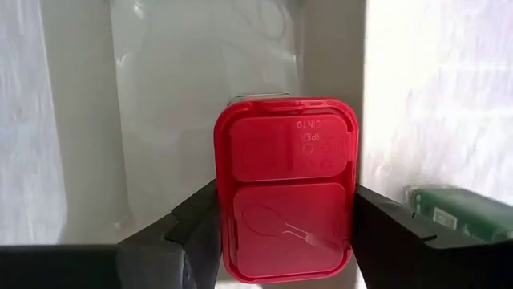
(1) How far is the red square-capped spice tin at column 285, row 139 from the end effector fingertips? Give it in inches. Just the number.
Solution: 1.3
